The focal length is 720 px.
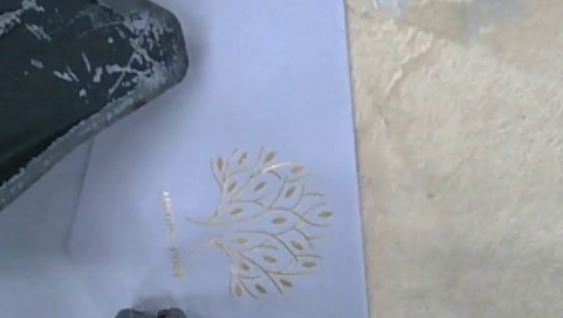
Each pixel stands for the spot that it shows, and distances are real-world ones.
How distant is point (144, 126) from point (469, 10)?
0.220 ft

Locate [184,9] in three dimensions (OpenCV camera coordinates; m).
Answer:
(-0.019, -0.029, 0.143)

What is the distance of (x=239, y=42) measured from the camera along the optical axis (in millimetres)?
145

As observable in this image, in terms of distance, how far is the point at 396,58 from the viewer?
15.1cm

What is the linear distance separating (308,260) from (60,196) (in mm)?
53

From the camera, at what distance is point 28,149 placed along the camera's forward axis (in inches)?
4.38

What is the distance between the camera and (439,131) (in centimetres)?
15.3

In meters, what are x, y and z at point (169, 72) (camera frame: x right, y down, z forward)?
(-0.020, -0.016, 0.131)

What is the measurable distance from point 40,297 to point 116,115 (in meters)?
0.044

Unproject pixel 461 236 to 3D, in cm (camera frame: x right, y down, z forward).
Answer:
(3.6, 1.6, 15.6)

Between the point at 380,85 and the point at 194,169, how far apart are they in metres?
0.040

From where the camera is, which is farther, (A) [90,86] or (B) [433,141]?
(B) [433,141]

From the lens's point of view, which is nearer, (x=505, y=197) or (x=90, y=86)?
(x=90, y=86)

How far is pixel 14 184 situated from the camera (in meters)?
0.106

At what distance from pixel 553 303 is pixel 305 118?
0.066 meters

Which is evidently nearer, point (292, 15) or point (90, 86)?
point (90, 86)

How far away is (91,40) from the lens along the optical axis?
11.8 cm

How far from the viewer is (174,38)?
13.1cm

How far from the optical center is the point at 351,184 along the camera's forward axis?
0.152m

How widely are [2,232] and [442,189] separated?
9.1cm

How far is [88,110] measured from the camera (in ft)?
0.393
